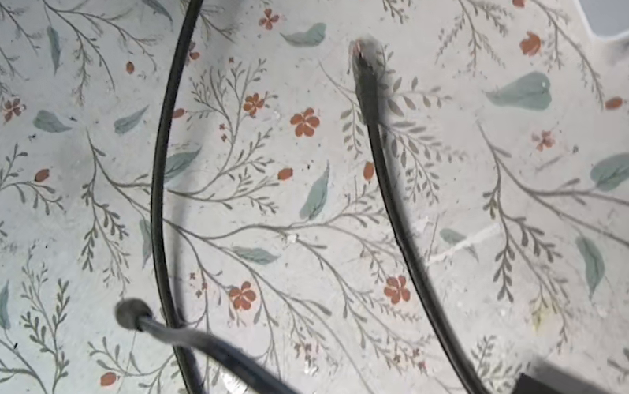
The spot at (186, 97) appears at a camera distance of 35.5 cm.
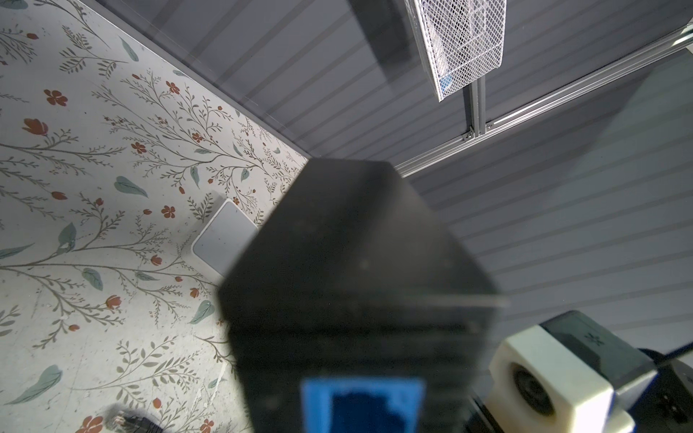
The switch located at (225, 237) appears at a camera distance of 34.0 cm.
